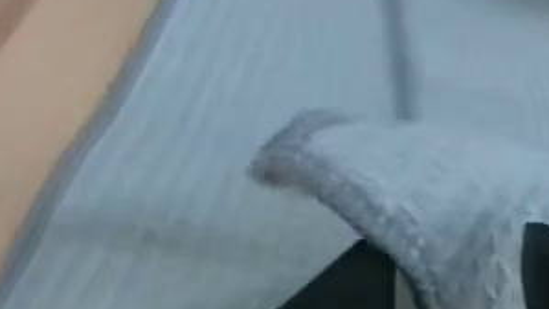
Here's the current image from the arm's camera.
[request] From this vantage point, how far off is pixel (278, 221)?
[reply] Measured from the camera, pixel (278, 221) is 193 mm away.
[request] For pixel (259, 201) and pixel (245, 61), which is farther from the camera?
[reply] Checking pixel (259, 201) against pixel (245, 61), the farther from the camera turns out to be pixel (245, 61).
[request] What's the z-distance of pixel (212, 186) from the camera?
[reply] Seen from the camera, pixel (212, 186) lies at a depth of 197 mm.
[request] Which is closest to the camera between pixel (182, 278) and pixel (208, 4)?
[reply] Checking pixel (182, 278) against pixel (208, 4), the one with less depth is pixel (182, 278).
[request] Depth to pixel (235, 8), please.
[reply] From where the picture was taken, pixel (235, 8) is about 245 mm away.
